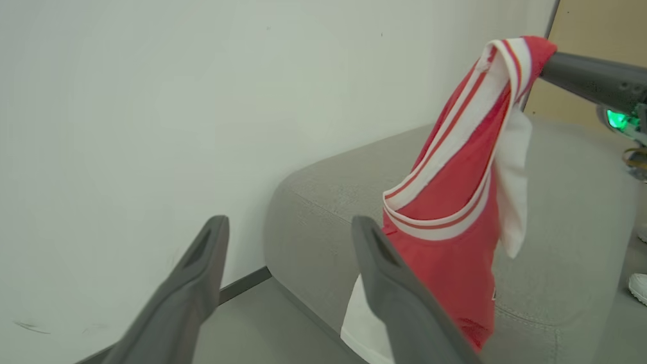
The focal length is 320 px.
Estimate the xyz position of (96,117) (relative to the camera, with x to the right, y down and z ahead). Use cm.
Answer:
(-33.2, -9.4, 42.8)

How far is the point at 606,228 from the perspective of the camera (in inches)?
20.43

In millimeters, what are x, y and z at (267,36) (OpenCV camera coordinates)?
(-102, -269, 570)

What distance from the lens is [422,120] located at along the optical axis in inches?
43.34

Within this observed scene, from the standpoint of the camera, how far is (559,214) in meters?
0.524

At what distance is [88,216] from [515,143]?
56.9cm

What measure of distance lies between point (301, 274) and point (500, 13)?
1.228m

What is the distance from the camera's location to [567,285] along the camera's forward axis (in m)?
0.404

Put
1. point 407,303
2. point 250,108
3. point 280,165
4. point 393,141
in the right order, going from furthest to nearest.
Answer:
point 393,141, point 280,165, point 250,108, point 407,303

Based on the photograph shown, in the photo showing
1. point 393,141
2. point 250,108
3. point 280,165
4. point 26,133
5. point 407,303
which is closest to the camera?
point 407,303

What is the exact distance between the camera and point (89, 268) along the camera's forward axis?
498 millimetres

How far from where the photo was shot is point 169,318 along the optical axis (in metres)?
0.065

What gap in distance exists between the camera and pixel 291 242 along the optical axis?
606 millimetres

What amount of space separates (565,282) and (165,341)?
0.489 m

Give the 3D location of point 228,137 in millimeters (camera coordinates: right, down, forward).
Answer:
(-183, -87, 596)

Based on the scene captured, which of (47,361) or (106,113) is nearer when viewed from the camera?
(106,113)

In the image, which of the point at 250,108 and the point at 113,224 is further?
the point at 250,108

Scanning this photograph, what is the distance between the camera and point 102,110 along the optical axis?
1.407ft

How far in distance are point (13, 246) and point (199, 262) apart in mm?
536

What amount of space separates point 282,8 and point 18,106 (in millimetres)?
440

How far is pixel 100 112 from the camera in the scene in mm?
429

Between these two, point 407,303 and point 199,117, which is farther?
point 199,117

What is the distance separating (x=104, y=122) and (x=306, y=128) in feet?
1.350
